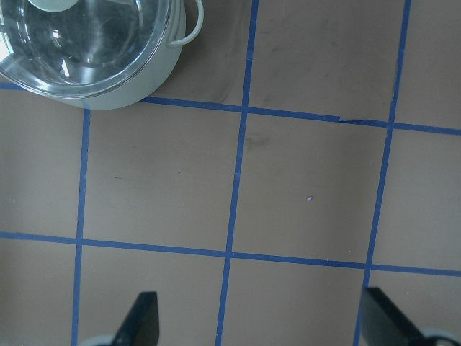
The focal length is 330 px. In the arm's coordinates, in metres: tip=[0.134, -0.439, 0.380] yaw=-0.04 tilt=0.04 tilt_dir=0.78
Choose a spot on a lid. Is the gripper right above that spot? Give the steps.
Lid: at (66, 48)
Spot straight below the gripper: (234, 193)
Offset right in the image ≈ -0.231 m
Offset up in the image ≈ 0.215 m
Image right, in the arm's axes = (cos(yaw), sin(yaw)) = (cos(-0.04), sin(-0.04)) = (0.999, -0.040)
Image up, in the arm's axes = (-sin(yaw), cos(yaw)) = (0.040, 0.999)
Move = offset right × image right + offset up × image up = -0.231 × (0.999, -0.040) + 0.215 × (0.040, 0.999) = (-0.222, 0.224) m
Target = tip + move = (0.134, -0.439) + (-0.222, 0.224) = (-0.088, -0.215) m
Distance to move = √((-0.222)² + 0.224²) = 0.315 m
Lined up (within 0.02 m)? 0.315 ≥ 0.02, so no
